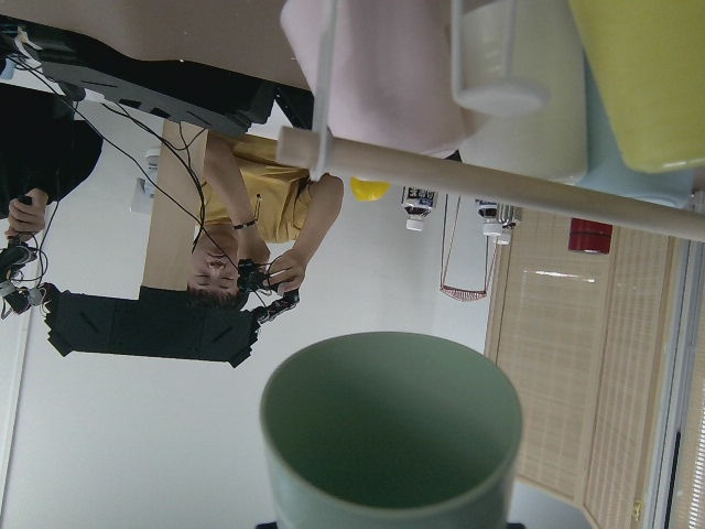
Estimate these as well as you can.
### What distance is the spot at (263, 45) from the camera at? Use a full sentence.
The estimated depth of the spot at (263, 45) from the camera is 19.7 inches.

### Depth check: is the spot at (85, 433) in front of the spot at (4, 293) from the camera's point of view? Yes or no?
No

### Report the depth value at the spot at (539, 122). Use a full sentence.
From where the picture was taken, the spot at (539, 122) is about 9.3 inches away.

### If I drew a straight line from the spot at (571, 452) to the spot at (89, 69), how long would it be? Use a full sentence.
The actual distance between the spot at (571, 452) and the spot at (89, 69) is close to 68.4 inches.

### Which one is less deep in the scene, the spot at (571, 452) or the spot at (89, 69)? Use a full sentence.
Between the spot at (571, 452) and the spot at (89, 69), the one that comes first in depth is the spot at (89, 69).

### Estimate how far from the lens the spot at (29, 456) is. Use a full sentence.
Measured from the camera, the spot at (29, 456) is 86.9 inches away.

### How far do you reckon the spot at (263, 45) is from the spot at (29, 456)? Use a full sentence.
The direct distance between the spot at (263, 45) and the spot at (29, 456) works out to 94.2 inches.

